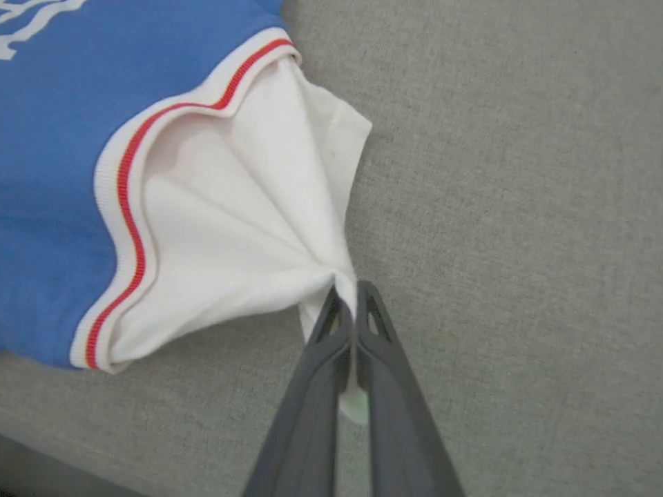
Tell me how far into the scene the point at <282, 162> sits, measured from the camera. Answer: Around 13.4 centimetres.
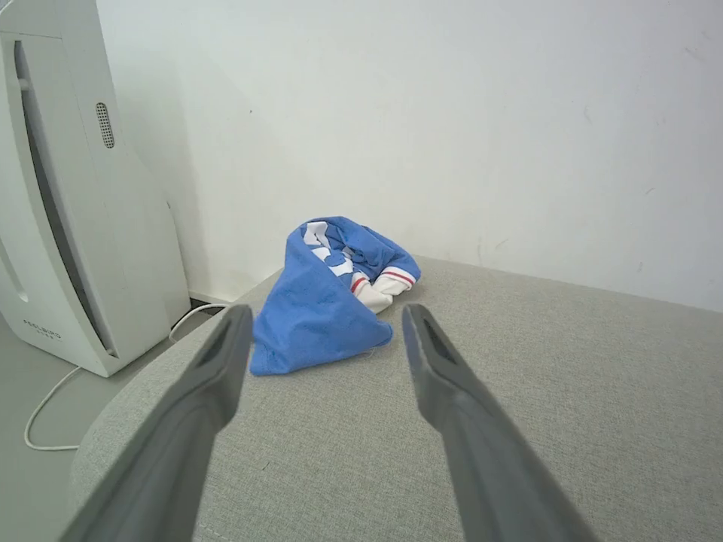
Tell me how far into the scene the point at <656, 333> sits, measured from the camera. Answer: Around 41.2 centimetres.
